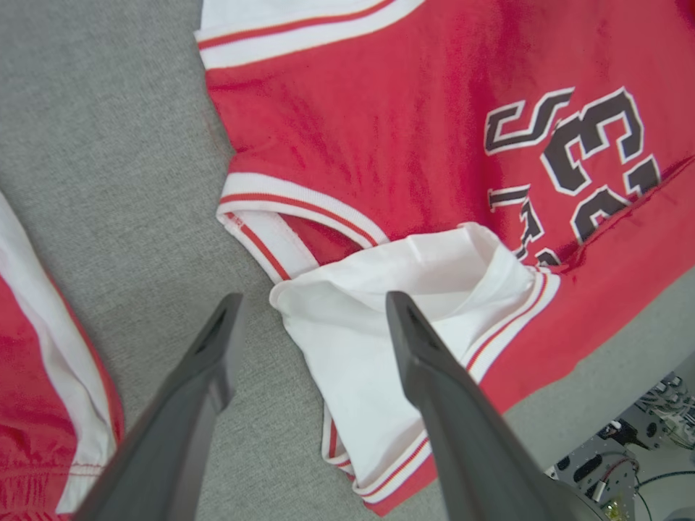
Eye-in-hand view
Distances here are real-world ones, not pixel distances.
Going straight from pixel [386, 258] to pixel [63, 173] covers 150 mm.
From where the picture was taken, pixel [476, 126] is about 194 mm away.
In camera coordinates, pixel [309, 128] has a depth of 169 mm.
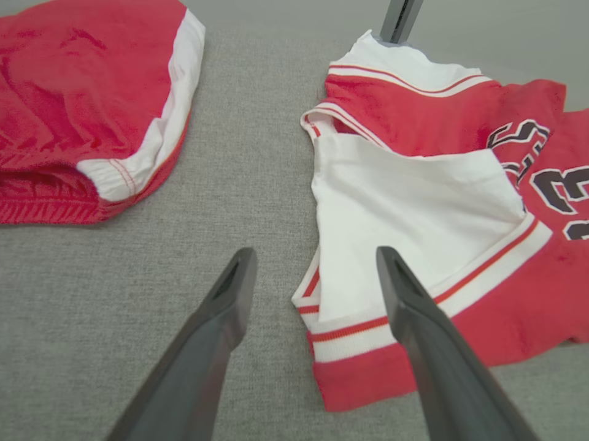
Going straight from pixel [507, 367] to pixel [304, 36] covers 344 mm.
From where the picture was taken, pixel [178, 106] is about 201 mm away.
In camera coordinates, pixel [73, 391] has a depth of 124 mm.
